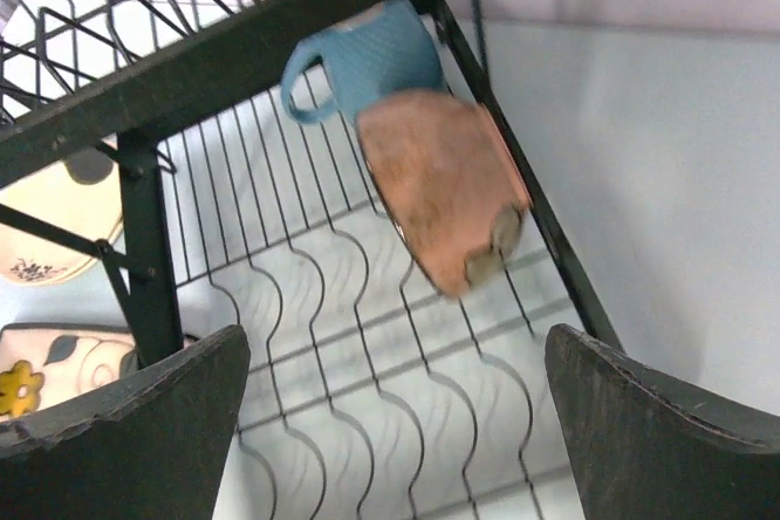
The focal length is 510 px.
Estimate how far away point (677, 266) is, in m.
0.33
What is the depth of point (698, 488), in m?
0.07
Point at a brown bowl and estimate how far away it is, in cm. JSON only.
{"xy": [445, 175], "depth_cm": 25.0}
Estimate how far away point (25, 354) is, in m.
0.43
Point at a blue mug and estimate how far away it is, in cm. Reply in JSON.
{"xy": [376, 54], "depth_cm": 33.8}
